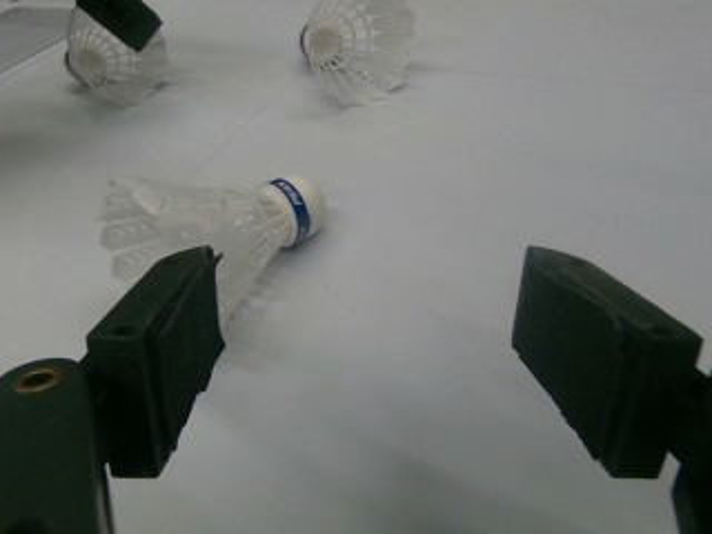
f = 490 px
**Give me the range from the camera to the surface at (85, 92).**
0.320 metres

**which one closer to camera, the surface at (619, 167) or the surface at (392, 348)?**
the surface at (392, 348)

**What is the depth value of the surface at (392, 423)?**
0.138 metres

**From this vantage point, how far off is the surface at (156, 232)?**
0.140 metres

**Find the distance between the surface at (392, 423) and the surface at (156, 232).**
0.088 metres

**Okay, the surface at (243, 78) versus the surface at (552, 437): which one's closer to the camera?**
the surface at (552, 437)

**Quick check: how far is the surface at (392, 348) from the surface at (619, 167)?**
0.130 metres

